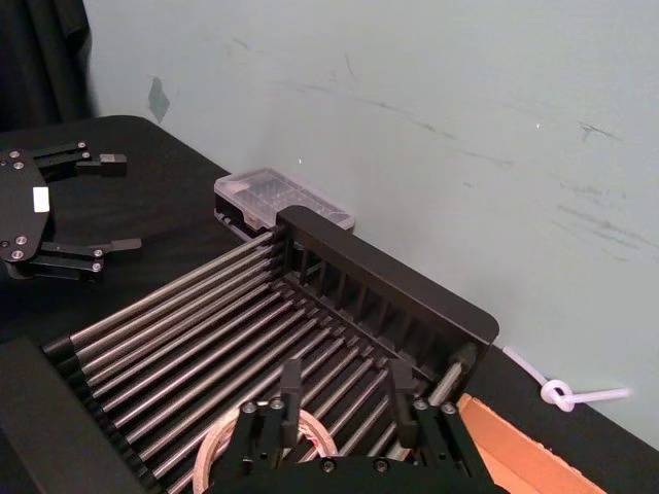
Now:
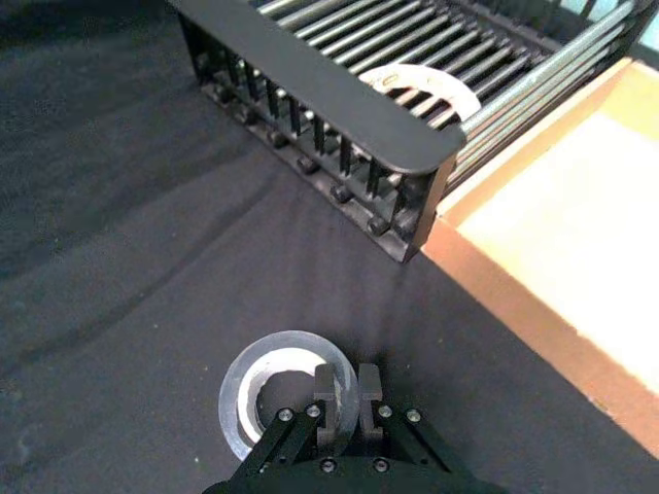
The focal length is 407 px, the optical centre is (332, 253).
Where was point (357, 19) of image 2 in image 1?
[230, 325]
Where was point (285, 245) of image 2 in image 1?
out of view
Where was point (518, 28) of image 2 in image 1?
[378, 338]
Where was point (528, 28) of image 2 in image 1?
[386, 339]
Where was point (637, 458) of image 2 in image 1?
out of view
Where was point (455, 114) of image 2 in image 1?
[318, 456]
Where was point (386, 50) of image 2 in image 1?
[254, 369]
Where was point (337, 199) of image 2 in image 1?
out of view
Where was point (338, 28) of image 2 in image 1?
[209, 338]
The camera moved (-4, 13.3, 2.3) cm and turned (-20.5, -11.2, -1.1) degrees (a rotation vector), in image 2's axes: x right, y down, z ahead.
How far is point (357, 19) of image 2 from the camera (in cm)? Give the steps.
Match in image 1: (230, 325)
Lens distortion: small
Corrected for the turn = (230, 325) rotated by (20.5, 11.2, 1.1) degrees = (312, 176)
Parallax in y = 176 − 19 = 157 px
Pixels from centre = 176 − 253 = -77 px
Depth = (focal length × move down − pixels from centre × move ahead) ÷ parallax = (407 × 13.3 − (-77) × 2.3) ÷ 157 = (5413.1 − (-177.1)) ÷ 157 = 5590.2 ÷ 157 = 35.6 cm
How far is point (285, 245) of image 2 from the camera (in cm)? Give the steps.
Match in image 1: out of view, so can't triangulate
Depth by eye ≈ 24.4 cm
